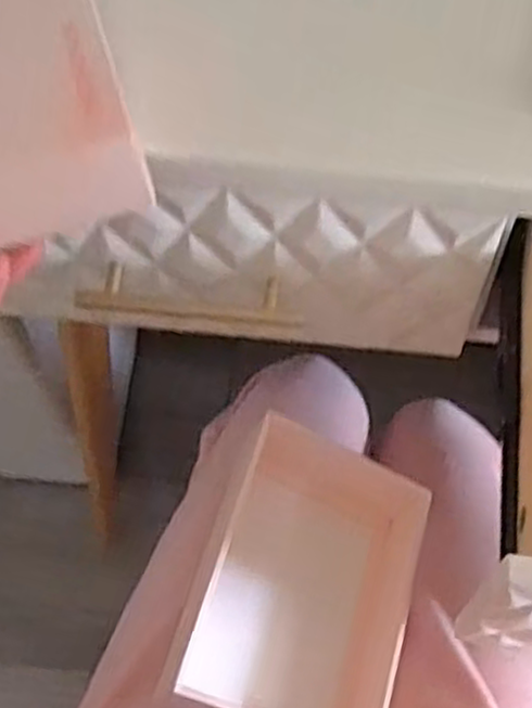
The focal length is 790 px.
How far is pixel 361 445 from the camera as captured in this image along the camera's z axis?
24.19 inches

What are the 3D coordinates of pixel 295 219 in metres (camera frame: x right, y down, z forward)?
(0.018, -0.068, 0.463)

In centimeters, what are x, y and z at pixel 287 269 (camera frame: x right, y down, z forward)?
(1.4, -4.6, 49.8)

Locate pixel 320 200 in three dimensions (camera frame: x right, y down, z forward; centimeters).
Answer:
(3.1, -7.7, 45.4)

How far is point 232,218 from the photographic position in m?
0.468

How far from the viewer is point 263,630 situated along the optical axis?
48.3 cm

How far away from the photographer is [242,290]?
1.703 feet

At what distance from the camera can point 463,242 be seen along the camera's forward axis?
46.0 cm

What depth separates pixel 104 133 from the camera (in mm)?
379

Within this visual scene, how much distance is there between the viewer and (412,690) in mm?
444

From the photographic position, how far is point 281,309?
0.500m

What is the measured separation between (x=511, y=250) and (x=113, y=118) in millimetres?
238

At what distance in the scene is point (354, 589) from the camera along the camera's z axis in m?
0.526
